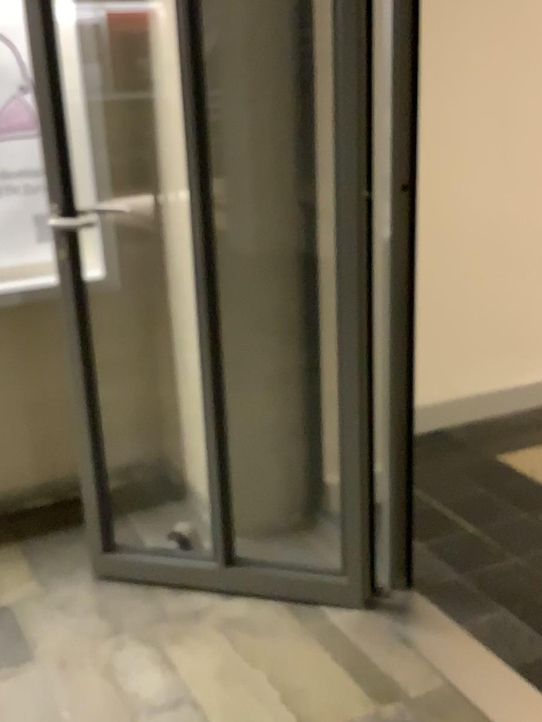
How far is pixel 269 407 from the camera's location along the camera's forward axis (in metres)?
2.82

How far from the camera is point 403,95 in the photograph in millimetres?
2212

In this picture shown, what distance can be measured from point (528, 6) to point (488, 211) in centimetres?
73

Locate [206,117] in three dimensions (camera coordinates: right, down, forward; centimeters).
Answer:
(-17, -65, 262)

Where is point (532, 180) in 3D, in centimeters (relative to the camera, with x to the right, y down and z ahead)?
(100, -69, 370)

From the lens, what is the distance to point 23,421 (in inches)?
126

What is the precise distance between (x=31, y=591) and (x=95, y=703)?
0.59m

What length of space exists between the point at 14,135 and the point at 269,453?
1.22 metres

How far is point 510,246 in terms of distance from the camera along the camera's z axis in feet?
12.3

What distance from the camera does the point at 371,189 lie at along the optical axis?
226 cm

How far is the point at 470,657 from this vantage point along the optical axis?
2.35 m

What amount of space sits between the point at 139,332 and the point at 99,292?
0.71ft

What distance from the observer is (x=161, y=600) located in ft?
8.78

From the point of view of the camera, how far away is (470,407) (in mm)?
3867

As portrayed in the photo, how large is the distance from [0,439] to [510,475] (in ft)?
5.68

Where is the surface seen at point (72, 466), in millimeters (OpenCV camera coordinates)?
(-661, 351, 3216)

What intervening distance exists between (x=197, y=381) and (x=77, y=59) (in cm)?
86

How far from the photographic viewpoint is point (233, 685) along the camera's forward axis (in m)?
2.30
